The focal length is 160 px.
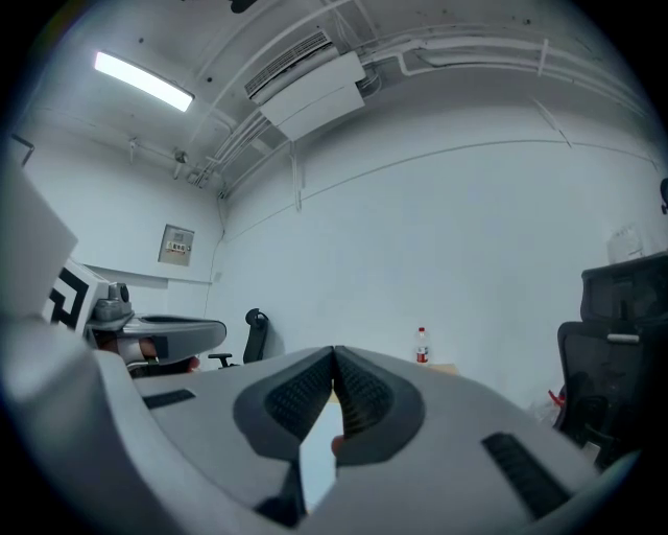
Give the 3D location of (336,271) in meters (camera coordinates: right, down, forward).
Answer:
(0.008, 0.031, 1.121)

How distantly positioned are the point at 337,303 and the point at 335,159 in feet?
4.278

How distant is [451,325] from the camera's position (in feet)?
2.367

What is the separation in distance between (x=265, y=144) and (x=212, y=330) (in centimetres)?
238.2

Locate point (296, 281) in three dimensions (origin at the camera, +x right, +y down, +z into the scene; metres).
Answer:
(-0.321, 0.123, 1.281)

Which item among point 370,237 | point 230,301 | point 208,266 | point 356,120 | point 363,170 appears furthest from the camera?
point 208,266

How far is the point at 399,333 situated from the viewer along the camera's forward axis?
856 mm

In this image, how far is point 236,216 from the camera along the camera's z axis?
6.762ft

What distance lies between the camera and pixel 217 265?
206.3 cm

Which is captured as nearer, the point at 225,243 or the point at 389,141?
the point at 389,141

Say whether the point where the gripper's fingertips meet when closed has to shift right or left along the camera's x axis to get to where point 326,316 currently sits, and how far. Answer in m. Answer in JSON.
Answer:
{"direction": "left", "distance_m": 0.061}

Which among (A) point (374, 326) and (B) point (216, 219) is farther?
(B) point (216, 219)

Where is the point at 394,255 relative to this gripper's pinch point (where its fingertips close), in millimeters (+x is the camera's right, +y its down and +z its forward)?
(371, -124, 839)

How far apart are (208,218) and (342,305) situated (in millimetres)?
2478

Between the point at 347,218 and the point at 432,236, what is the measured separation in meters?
0.607

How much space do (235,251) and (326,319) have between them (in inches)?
62.95

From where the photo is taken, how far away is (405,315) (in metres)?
0.857

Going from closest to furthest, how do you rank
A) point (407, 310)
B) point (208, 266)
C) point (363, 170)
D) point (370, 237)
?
point (407, 310), point (370, 237), point (363, 170), point (208, 266)

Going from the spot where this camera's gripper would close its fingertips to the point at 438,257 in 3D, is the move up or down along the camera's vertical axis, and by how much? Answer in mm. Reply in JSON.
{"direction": "up", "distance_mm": 107}

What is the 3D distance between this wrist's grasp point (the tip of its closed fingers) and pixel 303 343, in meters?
1.214

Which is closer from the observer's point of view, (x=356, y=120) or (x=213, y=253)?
(x=356, y=120)

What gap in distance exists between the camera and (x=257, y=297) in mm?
1514

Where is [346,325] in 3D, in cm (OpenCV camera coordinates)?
(7.0, 39.6, 102.3)

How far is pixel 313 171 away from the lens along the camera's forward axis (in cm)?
144.2

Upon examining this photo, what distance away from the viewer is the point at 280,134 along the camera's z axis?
165.3 centimetres

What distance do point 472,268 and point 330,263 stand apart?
35.87 inches

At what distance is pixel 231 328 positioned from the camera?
1.709 m
